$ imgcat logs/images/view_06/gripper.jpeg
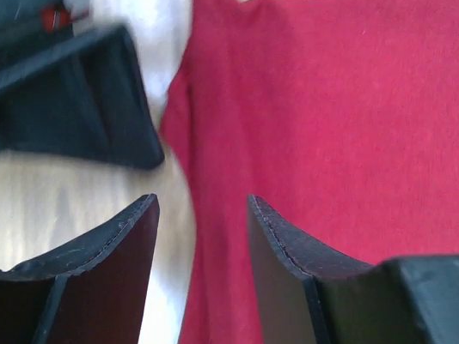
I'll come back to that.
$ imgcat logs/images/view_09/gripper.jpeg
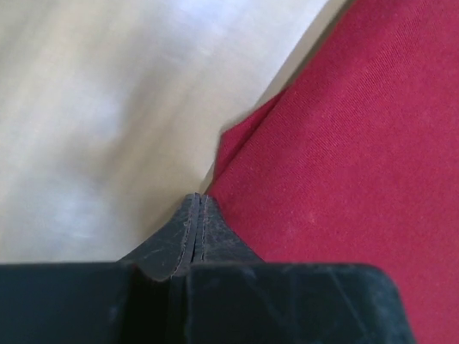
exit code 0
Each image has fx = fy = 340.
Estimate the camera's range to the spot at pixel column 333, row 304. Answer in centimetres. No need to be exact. 3
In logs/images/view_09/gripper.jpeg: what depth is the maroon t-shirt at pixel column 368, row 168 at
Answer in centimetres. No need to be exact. 17
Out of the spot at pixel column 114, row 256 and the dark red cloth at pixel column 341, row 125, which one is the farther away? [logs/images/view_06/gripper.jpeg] dark red cloth at pixel column 341, row 125
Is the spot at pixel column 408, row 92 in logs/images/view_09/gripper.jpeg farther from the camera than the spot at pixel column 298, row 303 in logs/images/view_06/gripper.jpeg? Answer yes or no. yes
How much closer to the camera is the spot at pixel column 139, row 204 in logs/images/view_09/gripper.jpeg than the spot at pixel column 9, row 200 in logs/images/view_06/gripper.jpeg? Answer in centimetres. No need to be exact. 4
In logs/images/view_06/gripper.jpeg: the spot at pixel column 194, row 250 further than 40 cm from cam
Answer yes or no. no
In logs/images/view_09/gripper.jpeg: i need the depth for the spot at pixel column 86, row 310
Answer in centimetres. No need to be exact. 3
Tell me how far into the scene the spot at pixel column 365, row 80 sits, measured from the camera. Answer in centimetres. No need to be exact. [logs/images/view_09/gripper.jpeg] 15
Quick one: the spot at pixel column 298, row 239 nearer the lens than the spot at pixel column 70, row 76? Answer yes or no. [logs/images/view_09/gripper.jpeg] no
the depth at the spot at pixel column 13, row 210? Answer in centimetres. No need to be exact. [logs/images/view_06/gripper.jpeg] 19
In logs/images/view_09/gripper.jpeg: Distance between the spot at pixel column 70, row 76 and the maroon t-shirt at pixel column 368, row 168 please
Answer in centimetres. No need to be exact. 14
